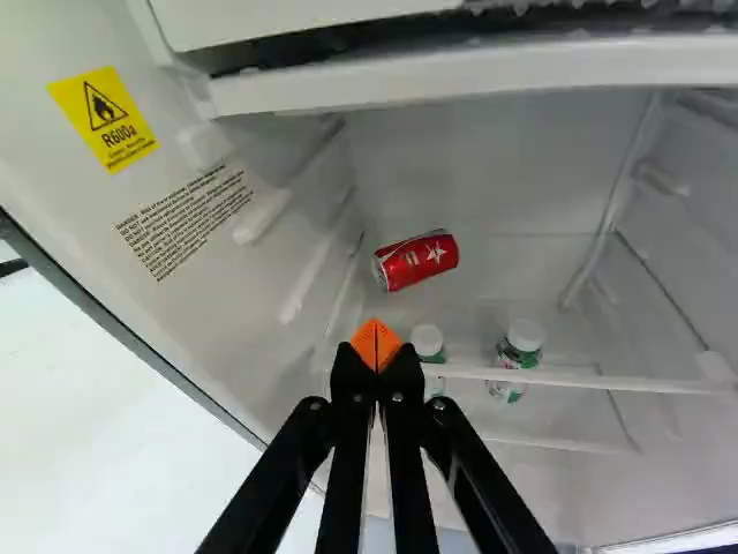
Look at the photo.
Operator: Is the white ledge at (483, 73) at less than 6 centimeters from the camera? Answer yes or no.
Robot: no
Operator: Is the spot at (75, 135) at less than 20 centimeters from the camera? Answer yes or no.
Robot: yes
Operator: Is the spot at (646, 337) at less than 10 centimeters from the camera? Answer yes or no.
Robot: no
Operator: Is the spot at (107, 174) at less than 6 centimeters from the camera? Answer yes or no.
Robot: no
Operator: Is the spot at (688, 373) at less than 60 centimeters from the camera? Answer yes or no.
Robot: yes
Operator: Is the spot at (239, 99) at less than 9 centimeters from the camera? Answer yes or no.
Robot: no
